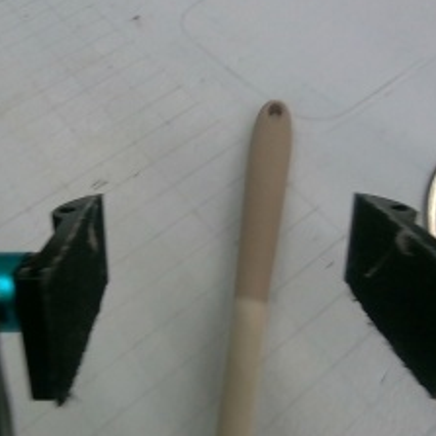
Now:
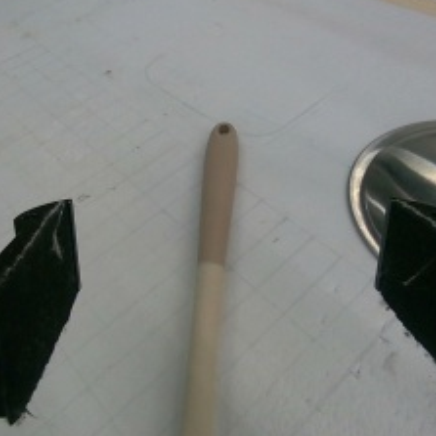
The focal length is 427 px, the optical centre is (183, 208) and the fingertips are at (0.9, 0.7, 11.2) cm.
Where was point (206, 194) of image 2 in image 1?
[249, 197]
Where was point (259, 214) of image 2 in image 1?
[311, 227]
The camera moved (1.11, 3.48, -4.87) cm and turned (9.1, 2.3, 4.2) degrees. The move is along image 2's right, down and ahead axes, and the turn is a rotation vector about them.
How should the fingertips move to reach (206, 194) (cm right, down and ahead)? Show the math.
In image 1: (249, 197)
Lens distortion: small
Without the rotation = (249, 197) rotated by (-9.1, -2.3, -4.2) degrees = (233, 261)
Parallax in y = 261 - 194 = 67 px
Pixels from centre = 261 - 208 = 53 px
Depth = (focal length * move down - pixels from centre * move ahead) / parallax = (427 * 3.48 - 53 * (-4.87)) / 67 = (1485.96 - (-258.11)) / 67 = 1744.07 / 67 = 26.0 cm
Right of the camera = (x - centre x) * depth / focal length = (206 - 183) * 26.0 / 427 = 1.4 cm
Down from the camera = (y - centre y) * depth / focal length = (194 - 208) * 26.0 / 427 = -0.9 cm
Offset = (right, down, depth) - fingertips = (1.4, -0.9, 26.0) - (0.9, 0.7, 11.2) = (0.5, -1.6, 14.8) cm
Between the fingers? no
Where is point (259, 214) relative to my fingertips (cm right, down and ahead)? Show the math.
In image 1: (311, 227)
Lens distortion: small
Without the rotation = (311, 227) rotated by (-9.1, -2.3, -4.2) degrees = (298, 286)
Parallax in y = 286 - 214 = 72 px
Pixels from centre = 286 - 208 = 78 px
Depth = (focal length * move down - pixels from centre * move ahead) / parallax = (427 * 3.48 - 78 * (-4.87)) / 72 = (1485.96 - (-379.86)) / 72 = 1865.82 / 72 = 25.9 cm
Right of the camera = (x - centre x) * depth / focal length = (259 - 183) * 25.9 / 427 = 4.6 cm
Down from the camera = (y - centre y) * depth / focal length = (214 - 208) * 25.9 / 427 = 0.4 cm
Offset = (right, down, depth) - fingertips = (4.6, 0.4, 25.9) - (0.9, 0.7, 11.2) = (3.7, -0.3, 14.7) cm
Between the fingers? no
